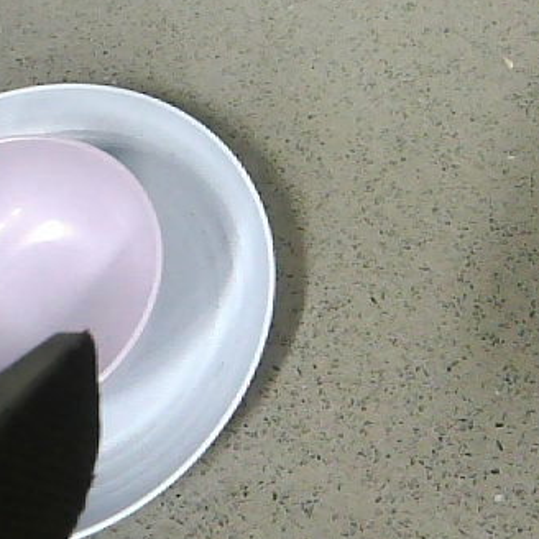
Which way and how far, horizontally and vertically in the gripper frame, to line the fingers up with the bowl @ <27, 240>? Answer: left 16.3 centimetres, then down 9.9 centimetres
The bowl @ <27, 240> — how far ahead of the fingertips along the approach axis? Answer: 27.4 centimetres
